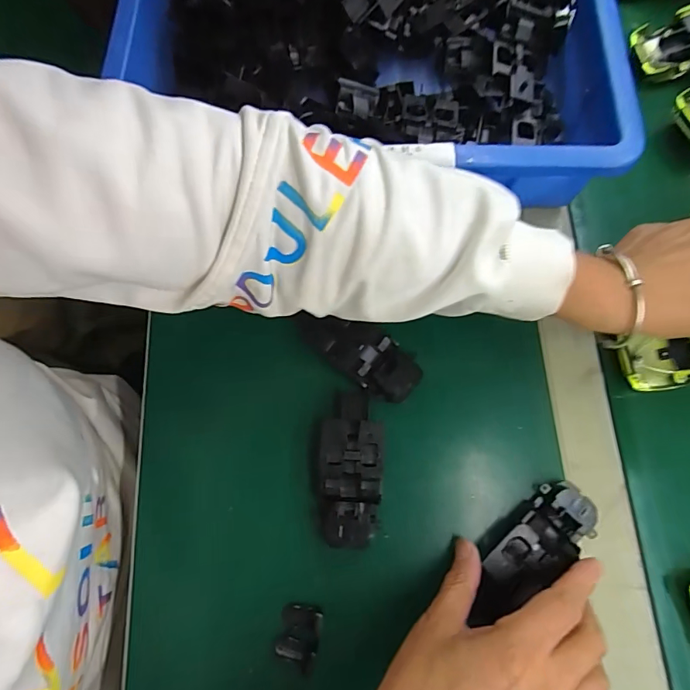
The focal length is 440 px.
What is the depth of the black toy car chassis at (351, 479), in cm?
30.1
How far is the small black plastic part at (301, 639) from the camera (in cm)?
27.4
